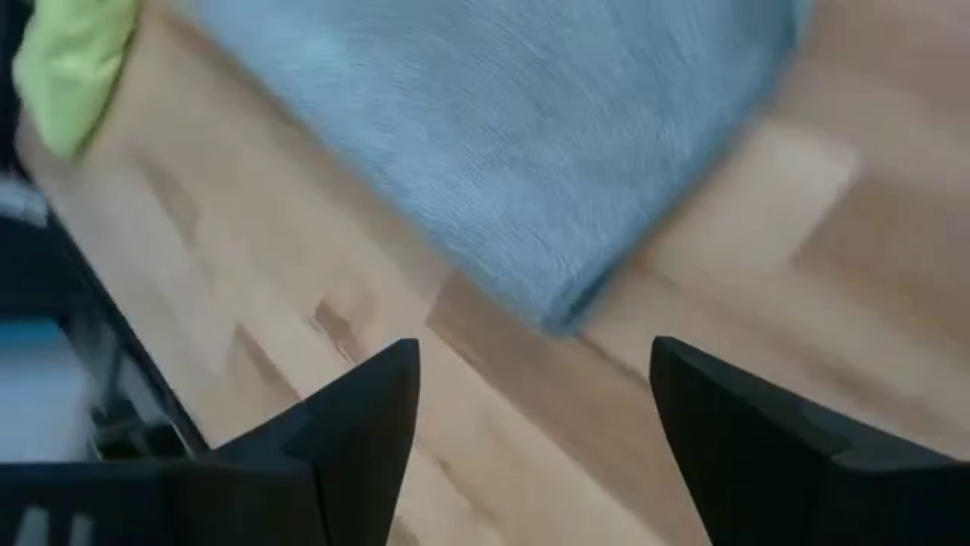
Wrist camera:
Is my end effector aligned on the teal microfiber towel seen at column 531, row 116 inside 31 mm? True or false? False.
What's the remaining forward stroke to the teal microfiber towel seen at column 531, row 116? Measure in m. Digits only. 0.100
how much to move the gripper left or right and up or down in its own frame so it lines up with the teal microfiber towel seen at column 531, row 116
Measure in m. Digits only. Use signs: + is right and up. [0.003, 0.046]
